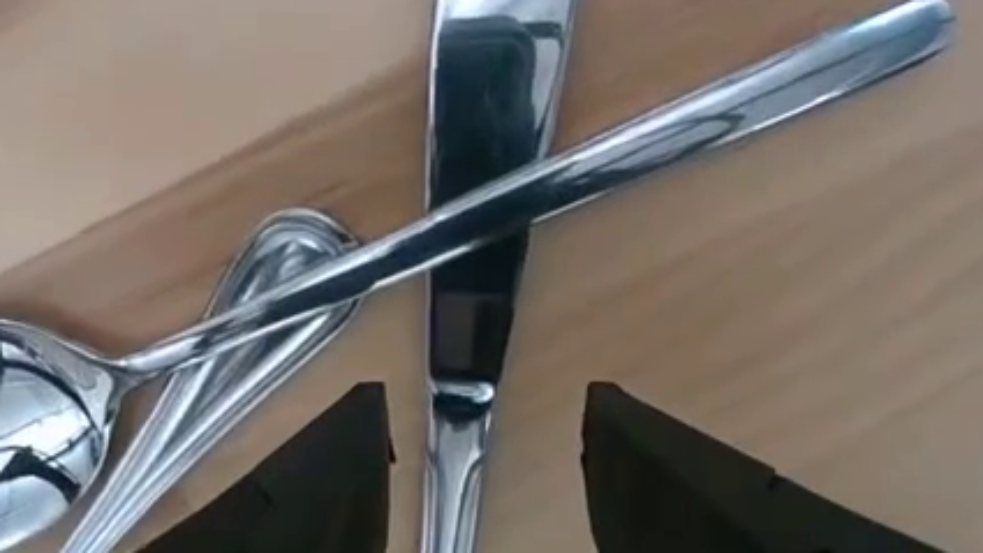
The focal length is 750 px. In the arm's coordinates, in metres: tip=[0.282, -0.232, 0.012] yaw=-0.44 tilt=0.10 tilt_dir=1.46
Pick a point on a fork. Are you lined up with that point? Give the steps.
Fork: pixel (186, 415)
Spot straight below the gripper: (475, 374)
Offset right in the image ≈ -0.050 m
Offset up in the image ≈ -0.007 m
Image right, in the arm's axes = (cos(yaw), sin(yaw)) = (cos(-0.44), sin(-0.44)) = (0.905, -0.426)
Image up, in the arm's axes = (-sin(yaw), cos(yaw)) = (0.426, 0.905)
Move = offset right · image right + offset up · image up = -0.050 · (0.905, -0.426) + (-0.007) · (0.426, 0.905) = (-0.048, 0.015) m
New position = tip + move = (0.282, -0.232) + (-0.048, 0.015) = (0.234, -0.217) m
Length of the move = √((-0.048)² + 0.015²) = 0.050 m
Lined up (within 0.02 m)? 0.050 ≥ 0.02, so no
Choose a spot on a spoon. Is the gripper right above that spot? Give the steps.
Spoon: pixel (361, 257)
Spot straight below the gripper: (475, 374)
Offset right in the image ≈ -0.018 m
Offset up in the image ≈ 0.020 m
Image right, in the arm's axes = (cos(yaw), sin(yaw)) = (cos(-0.44), sin(-0.44)) = (0.905, -0.426)
Image up, in the arm's axes = (-sin(yaw), cos(yaw)) = (0.426, 0.905)
Move = offset right · image right + offset up · image up = -0.018 · (0.905, -0.426) + 0.020 · (0.426, 0.905) = (-0.008, 0.026) m
New position = tip + move = (0.282, -0.232) + (-0.008, 0.026) = (0.274, -0.206) m
Length of the move = √((-0.008)² + 0.026²) = 0.027 m
Lined up (within 0.02 m)? 0.027 ≥ 0.02, so no
